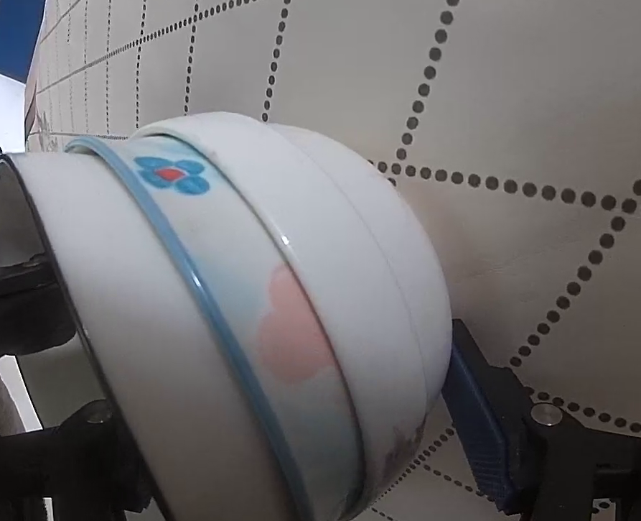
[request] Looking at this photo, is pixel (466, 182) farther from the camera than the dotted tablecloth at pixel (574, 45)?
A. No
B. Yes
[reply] B
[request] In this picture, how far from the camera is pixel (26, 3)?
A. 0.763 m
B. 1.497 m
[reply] A
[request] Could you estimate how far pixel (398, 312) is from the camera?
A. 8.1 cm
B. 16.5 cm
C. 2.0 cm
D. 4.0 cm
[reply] A
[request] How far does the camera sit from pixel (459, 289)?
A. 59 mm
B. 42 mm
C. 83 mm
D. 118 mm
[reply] D
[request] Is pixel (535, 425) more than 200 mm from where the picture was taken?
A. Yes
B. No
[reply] B
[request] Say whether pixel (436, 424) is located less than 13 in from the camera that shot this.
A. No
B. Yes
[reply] B
